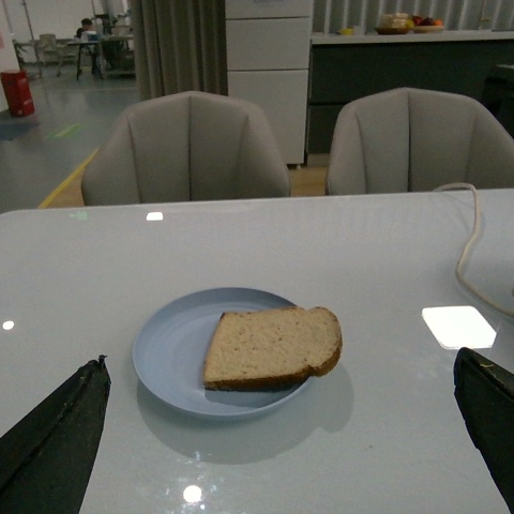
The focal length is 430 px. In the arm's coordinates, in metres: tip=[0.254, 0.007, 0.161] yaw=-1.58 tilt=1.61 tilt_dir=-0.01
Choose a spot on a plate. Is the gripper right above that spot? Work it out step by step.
Plate: pixel (171, 343)
Spot straight below the gripper: below the picture
Offset right in the picture: about -0.070 m
Offset up in the picture: about 0.300 m
Picture right, in the arm's axes = (cos(yaw), sin(yaw)) = (cos(-1.58), sin(-1.58)) = (-0.009, -1.000)
Picture up, in the arm's axes = (-sin(yaw), cos(yaw)) = (1.000, -0.009)
Move = offset right * picture right + offset up * picture up = -0.070 * (-0.009, -1.000) + 0.300 * (1.000, -0.009) = (0.301, 0.067) m
New position = tip + move = (0.254, 0.007) + (0.301, 0.067) = (0.555, 0.074) m
Length of the move = sqrt(0.301^2 + 0.067^2) = 0.308 m
Lined up (within 0.02 m)? 0.308 >= 0.02, so no
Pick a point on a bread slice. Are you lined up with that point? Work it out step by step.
Bread slice: pixel (262, 350)
Spot straight below the gripper: below the picture
Offset right in the picture: about 0.028 m
Offset up in the picture: about 0.259 m
Picture right, in the arm's axes = (cos(yaw), sin(yaw)) = (cos(-1.58), sin(-1.58)) = (-0.009, -1.000)
Picture up, in the arm's axes = (-sin(yaw), cos(yaw)) = (1.000, -0.009)
Move = offset right * picture right + offset up * picture up = 0.028 * (-0.009, -1.000) + 0.259 * (1.000, -0.009) = (0.259, -0.030) m
New position = tip + move = (0.254, 0.007) + (0.259, -0.030) = (0.513, -0.023) m
Length of the move = sqrt(0.259^2 + (-0.030)^2) = 0.261 m
Lined up (within 0.02 m)? 0.261 >= 0.02, so no
